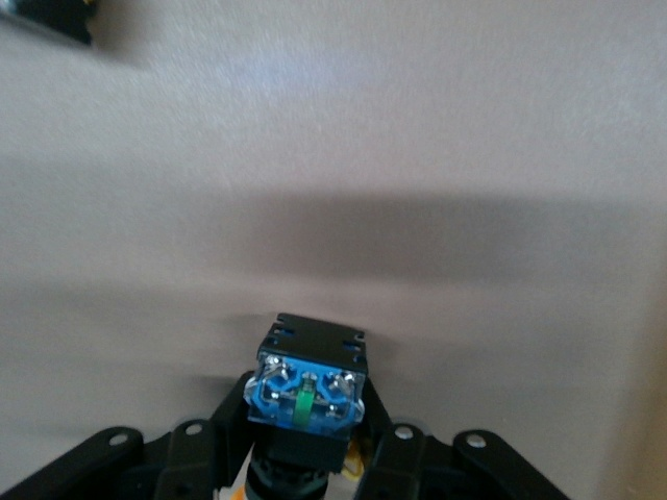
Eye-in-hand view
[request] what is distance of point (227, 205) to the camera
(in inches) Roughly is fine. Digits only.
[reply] 6
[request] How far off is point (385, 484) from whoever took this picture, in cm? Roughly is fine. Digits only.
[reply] 9
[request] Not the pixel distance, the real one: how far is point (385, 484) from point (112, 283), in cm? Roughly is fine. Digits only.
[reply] 12
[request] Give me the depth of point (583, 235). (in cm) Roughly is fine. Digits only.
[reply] 14
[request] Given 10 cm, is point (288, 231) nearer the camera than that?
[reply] No
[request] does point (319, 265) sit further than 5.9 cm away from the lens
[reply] Yes
